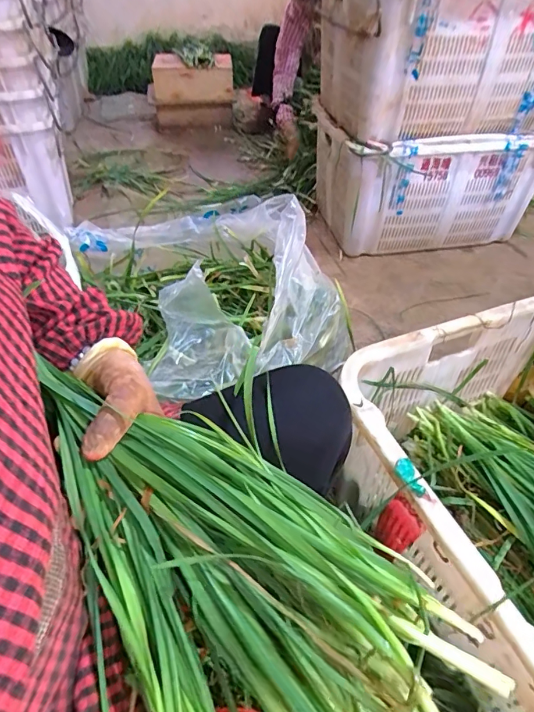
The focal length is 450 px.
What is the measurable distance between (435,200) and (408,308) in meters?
0.39

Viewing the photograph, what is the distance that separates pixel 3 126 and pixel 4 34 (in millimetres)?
233

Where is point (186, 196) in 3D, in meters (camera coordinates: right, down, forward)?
(-0.330, -0.651, 1.836)

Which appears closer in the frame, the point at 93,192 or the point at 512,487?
the point at 512,487

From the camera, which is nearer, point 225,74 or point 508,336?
point 508,336

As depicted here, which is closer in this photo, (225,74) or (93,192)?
(93,192)

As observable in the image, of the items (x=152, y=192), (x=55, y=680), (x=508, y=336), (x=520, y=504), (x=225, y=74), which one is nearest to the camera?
(x=55, y=680)

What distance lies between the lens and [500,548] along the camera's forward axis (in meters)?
0.61

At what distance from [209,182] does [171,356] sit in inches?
60.33

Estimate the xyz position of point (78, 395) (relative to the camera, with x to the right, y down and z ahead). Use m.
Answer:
(-0.149, 0.031, 0.355)

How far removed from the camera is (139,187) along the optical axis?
1845mm

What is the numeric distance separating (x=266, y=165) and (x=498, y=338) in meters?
1.64

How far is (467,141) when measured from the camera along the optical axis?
1.29m

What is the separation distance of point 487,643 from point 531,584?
15.3 centimetres

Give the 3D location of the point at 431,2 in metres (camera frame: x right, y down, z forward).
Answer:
(0.370, -0.793, 1.007)

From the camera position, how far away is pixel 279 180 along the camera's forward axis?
6.261 feet

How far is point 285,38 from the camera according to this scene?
6.626 ft

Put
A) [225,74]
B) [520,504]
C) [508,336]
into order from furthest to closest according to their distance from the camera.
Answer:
[225,74]
[508,336]
[520,504]

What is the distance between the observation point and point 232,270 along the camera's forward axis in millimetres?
848

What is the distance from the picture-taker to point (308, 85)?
2206 mm

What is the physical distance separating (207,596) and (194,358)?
0.39 metres

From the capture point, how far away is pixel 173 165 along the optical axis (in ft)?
6.72

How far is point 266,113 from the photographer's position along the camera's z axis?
259.6cm
